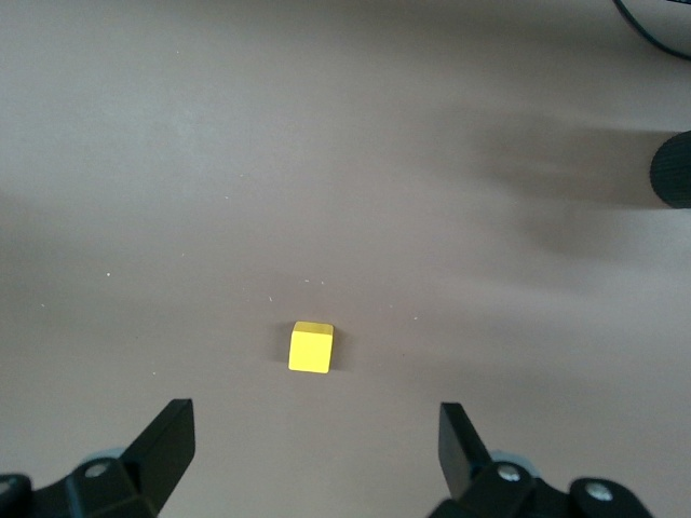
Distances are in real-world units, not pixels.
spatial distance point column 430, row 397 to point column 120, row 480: 0.51 metres
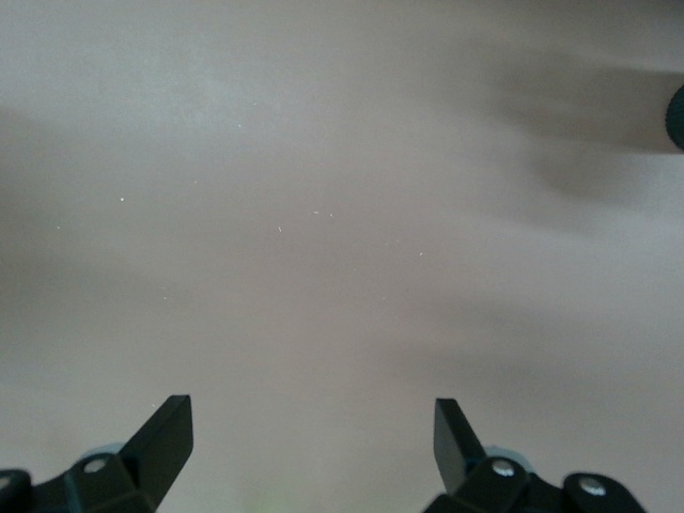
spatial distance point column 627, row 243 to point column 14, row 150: 0.83 metres
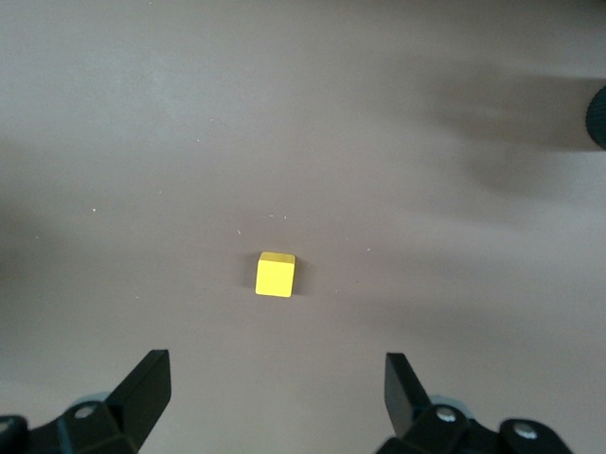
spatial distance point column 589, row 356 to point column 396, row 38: 0.56 metres
